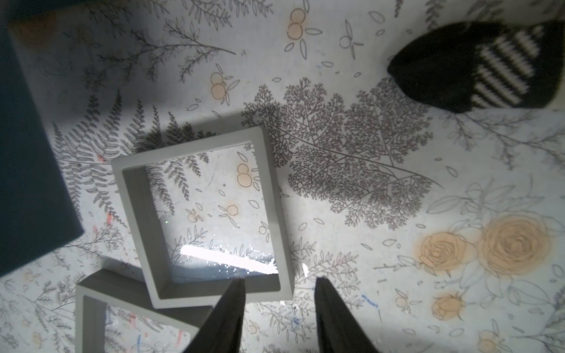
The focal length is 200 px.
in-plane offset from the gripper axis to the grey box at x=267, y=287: 0.9 cm left; 3.9 cm down
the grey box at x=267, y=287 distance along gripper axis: 2.9 cm
